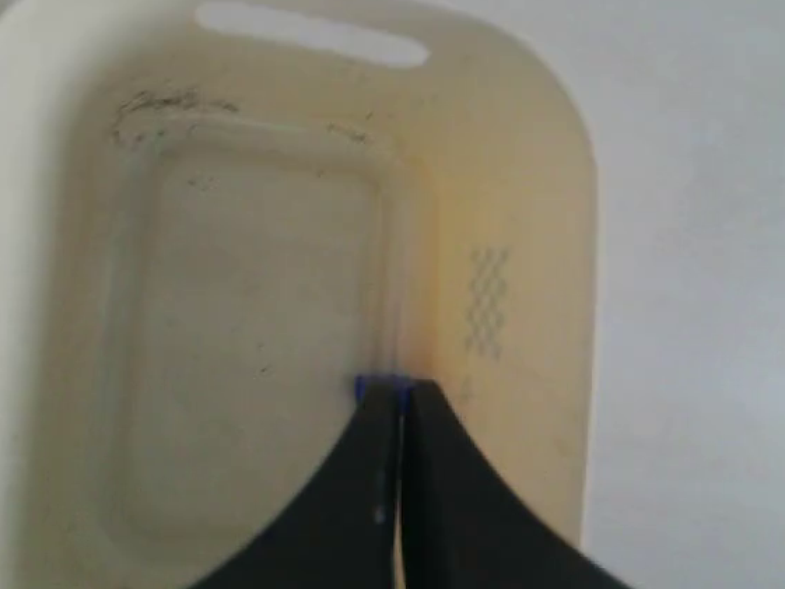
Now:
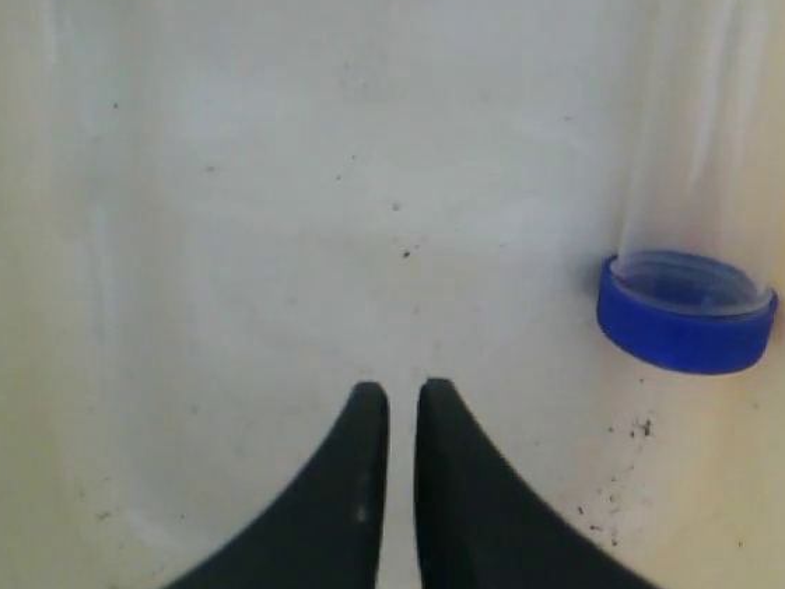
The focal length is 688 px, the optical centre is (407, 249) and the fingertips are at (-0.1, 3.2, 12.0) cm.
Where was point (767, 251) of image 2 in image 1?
[419, 362]
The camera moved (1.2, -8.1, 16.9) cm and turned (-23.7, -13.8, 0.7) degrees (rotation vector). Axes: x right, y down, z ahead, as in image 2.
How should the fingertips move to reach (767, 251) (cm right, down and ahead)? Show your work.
Match in image 1: (419, 362)
Lens distortion: small
With the camera's turn undone = (419, 362) rotated by (23.7, 13.8, -0.7) degrees = (593, 69)
Disparity in y = 69 − 251 = -182 px
Pixels from centre = 69 − 249 = -180 px
Depth = (focal length × move down − pixels from centre × move ahead) ÷ disparity = (688 × (-8.1) − (-180) × 16.9) ÷ (-182) = (-5572.8 − (-3042)) ÷ (-182) = -2530.8 ÷ (-182) = 13.9 cm
Right of the camera = (x − centre x) × depth ÷ focal length = (767 − 407) × 13.9 ÷ 688 = 7.3 cm
Down from the camera = (y − centre y) × depth ÷ focal length = (251 − 249) × 13.9 ÷ 688 = 0.0 cm
From the fingertips = (right, down, depth) − fingertips = (7.3, 0.0, 13.9) − (-0.1, 3.2, 12.0) = (7.4, -3.2, 1.9) cm
Would the fingertips close on that exact spot? no
